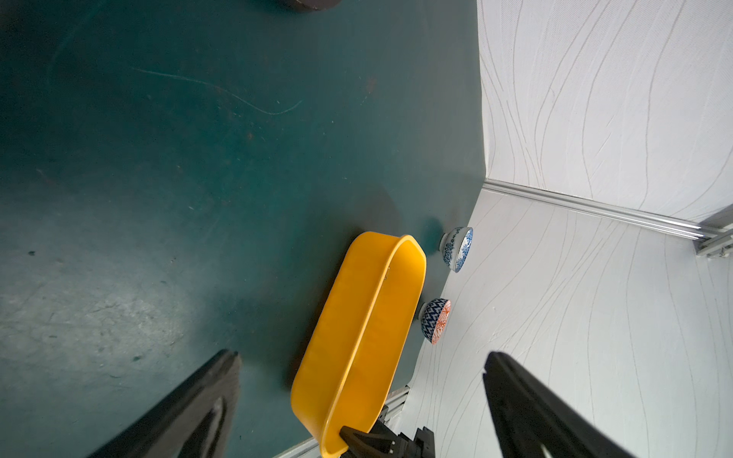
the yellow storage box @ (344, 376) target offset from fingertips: left by 2cm, down by 14cm, forward by 9cm
